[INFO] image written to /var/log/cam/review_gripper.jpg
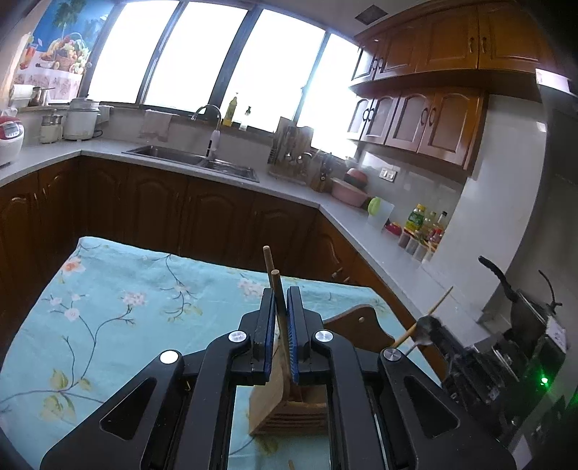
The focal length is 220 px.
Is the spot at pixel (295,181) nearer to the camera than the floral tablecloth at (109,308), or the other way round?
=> floral tablecloth at (109,308)
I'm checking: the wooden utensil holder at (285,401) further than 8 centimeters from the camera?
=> Yes
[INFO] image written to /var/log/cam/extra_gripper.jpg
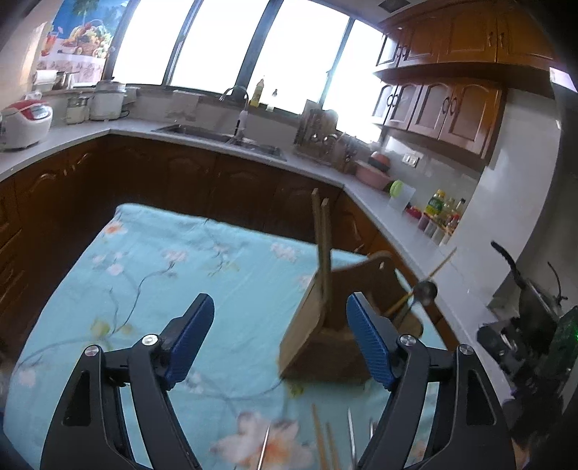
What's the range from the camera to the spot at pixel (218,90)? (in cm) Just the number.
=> 148.3
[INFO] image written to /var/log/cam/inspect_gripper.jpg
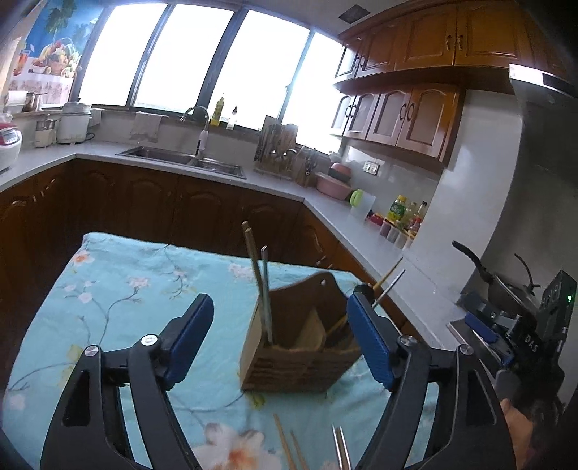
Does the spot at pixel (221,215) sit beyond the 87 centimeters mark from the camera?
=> Yes
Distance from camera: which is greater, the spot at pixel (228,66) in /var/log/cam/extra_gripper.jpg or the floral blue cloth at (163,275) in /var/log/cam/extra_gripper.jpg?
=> spot at pixel (228,66) in /var/log/cam/extra_gripper.jpg
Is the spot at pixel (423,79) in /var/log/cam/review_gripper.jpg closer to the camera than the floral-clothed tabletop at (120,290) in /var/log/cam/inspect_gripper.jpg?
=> No
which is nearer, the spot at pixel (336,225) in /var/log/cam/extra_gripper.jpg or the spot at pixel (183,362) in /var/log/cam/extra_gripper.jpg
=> spot at pixel (183,362) in /var/log/cam/extra_gripper.jpg
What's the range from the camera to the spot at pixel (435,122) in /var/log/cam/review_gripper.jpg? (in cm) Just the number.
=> 76.0
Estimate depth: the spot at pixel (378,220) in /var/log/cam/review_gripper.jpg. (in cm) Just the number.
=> 117.8
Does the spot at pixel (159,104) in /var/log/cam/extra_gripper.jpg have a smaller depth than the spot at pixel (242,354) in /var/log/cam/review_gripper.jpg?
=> No
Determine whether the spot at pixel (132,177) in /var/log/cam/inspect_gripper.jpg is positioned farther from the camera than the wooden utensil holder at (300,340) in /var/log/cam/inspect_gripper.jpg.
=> Yes
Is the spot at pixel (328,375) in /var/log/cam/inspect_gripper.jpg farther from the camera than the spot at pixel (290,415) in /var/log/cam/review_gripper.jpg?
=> Yes
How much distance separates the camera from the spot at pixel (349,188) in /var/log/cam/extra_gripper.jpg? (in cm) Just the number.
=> 115.9
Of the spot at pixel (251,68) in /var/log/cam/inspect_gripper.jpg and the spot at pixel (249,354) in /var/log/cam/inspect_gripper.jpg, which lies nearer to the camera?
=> spot at pixel (249,354) in /var/log/cam/inspect_gripper.jpg
